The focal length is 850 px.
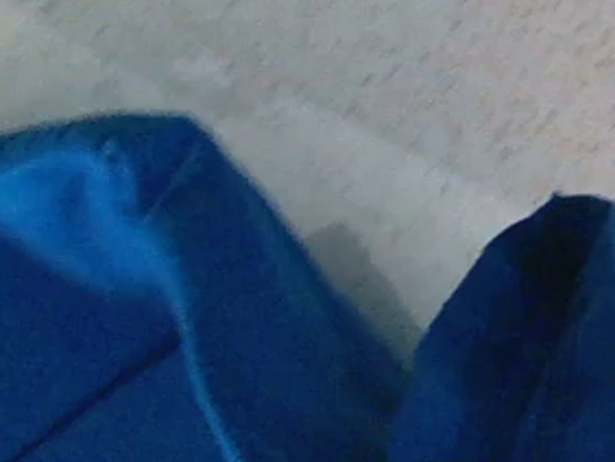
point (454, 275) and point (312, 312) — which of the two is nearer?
point (312, 312)

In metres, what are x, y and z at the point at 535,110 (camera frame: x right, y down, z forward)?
(0.091, -0.048, 0.328)

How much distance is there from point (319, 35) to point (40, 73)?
0.09m

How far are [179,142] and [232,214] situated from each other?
28mm

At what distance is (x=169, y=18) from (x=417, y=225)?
0.11 meters

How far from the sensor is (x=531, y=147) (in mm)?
327

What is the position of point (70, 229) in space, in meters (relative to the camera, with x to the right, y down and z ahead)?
(-0.072, -0.001, 0.279)

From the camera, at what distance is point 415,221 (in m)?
0.32

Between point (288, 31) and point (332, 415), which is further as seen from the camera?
point (288, 31)

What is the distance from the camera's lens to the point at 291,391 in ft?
0.89

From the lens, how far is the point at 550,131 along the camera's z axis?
32.9cm

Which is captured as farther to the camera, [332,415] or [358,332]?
[358,332]

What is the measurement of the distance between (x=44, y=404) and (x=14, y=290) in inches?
1.42

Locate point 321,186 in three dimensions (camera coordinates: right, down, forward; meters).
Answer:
(0.006, -0.016, 0.308)

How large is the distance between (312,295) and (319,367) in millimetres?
26

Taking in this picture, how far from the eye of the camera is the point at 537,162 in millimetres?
327

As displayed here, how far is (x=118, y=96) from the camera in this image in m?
0.29

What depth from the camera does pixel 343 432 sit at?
274mm

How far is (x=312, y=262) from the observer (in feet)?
0.99

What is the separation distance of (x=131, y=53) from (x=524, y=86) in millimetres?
147

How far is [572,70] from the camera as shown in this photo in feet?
1.09
